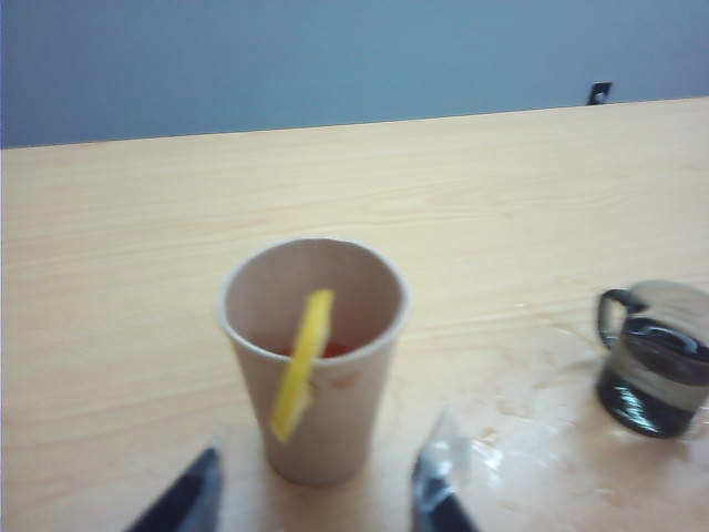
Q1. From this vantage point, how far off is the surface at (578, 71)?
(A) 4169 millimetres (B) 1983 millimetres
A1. B

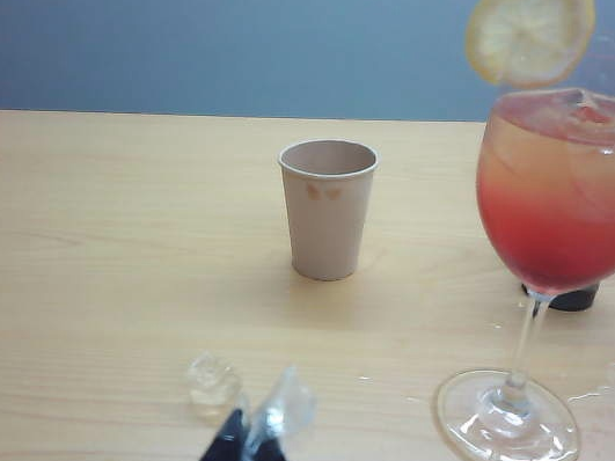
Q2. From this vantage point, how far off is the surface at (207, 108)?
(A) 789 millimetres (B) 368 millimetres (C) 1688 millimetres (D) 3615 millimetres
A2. A

